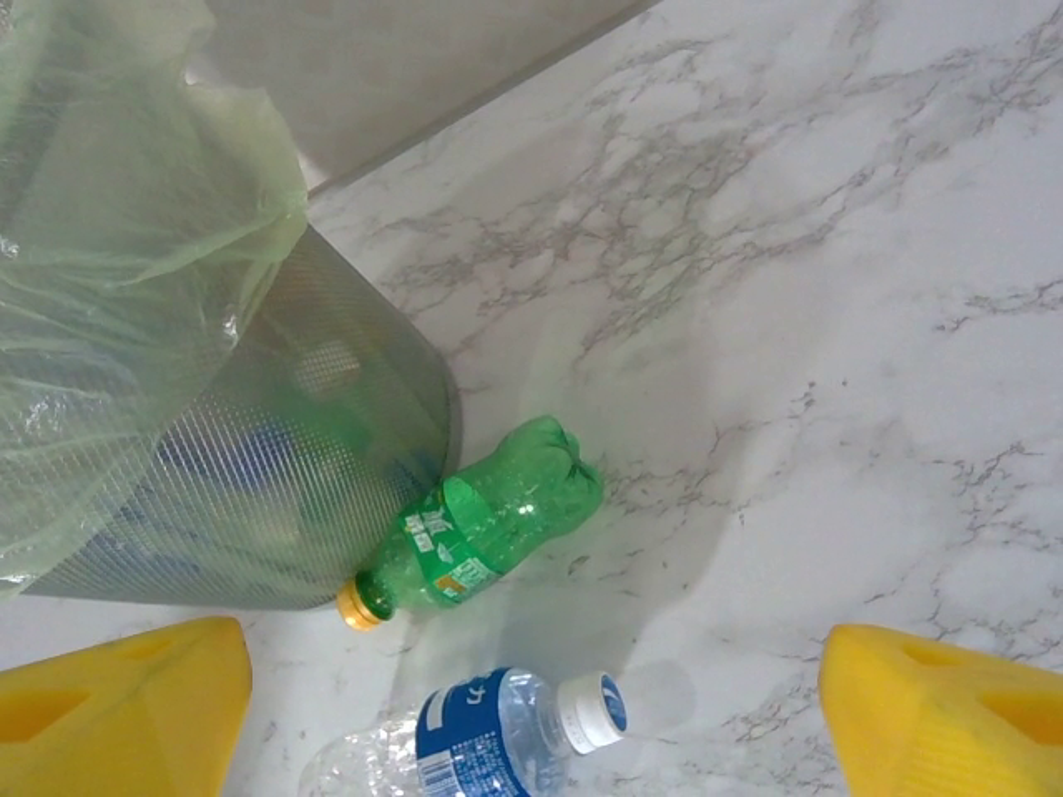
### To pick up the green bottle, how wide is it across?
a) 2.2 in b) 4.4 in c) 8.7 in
a

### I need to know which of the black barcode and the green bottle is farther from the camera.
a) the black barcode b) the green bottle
b

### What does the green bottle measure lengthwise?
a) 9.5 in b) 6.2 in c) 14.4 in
b

